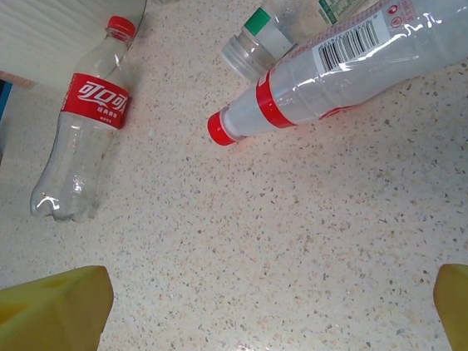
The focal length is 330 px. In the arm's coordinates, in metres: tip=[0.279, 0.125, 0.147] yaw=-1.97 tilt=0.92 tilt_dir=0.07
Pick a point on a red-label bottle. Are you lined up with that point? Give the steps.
Red-label bottle: at (83, 137)
Going straight down, the gripper lands at: (381, 276)
Gap right in the image ≈ -0.288 m
Gap up in the image ≈ 0.143 m
Image right, in the arm's axes = (cos(yaw), sin(yaw)) = (cos(-1.97), sin(-1.97)) = (-0.389, -0.921)
Image up, in the arm's axes = (-sin(yaw), cos(yaw)) = (0.921, -0.389)
Move = gap right · image right + gap up · image up = -0.288 · (-0.389, -0.921) + 0.143 · (0.921, -0.389) = (0.244, 0.210) m
New position = tip + move = (0.279, 0.125) + (0.244, 0.210) = (0.523, 0.335) m
Length of the move = √(0.244² + 0.210²) = 0.322 m
Lined up (within 0.02 m)? 0.322 ≥ 0.02, so no
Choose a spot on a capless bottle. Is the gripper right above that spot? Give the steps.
Capless bottle: at (287, 4)
Going straight down, the gripper lands at: (381, 276)
Gap right in the image ≈ -0.033 m
Gap up in the image ≈ 0.190 m
Image right, in the arm's axes = (cos(yaw), sin(yaw)) = (cos(-1.97), sin(-1.97)) = (-0.389, -0.921)
Image up, in the arm's axes = (-sin(yaw), cos(yaw)) = (0.921, -0.389)
Move = gap right · image right + gap up · image up = -0.033 · (-0.389, -0.921) + 0.190 · (0.921, -0.389) = (0.188, -0.044) m
New position = tip + move = (0.279, 0.125) + (0.188, -0.044) = (0.467, 0.081) m
Length of the move = √(0.188² + (-0.044)²) = 0.193 m
Lined up (within 0.02 m)? 0.193 ≥ 0.02, so no
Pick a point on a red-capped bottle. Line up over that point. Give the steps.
Red-capped bottle: at (357, 62)
Going straight down, the gripper lands at: (381, 276)
Gap right in the image ≈ 0.012 m (measured in the arm's xy plane; from this camera angle, the point appears left of the landing spot)
Gap up in the image ≈ 0.120 m
Image right, in the arm's axes = (cos(yaw), sin(yaw)) = (cos(-1.97), sin(-1.97)) = (-0.389, -0.921)
Image up, in the arm's axes = (-sin(yaw), cos(yaw)) = (0.921, -0.389)
Move = gap right · image right + gap up · image up = 0.012 · (-0.389, -0.921) + 0.120 · (0.921, -0.389) = (0.106, -0.058) m
New position = tip + move = (0.279, 0.125) + (0.106, -0.058) = (0.385, 0.067) m
Length of the move = √(0.106² + (-0.058)²) = 0.121 m
Lined up before the move (within 0.02 m)? 0.121 ≥ 0.02, so no
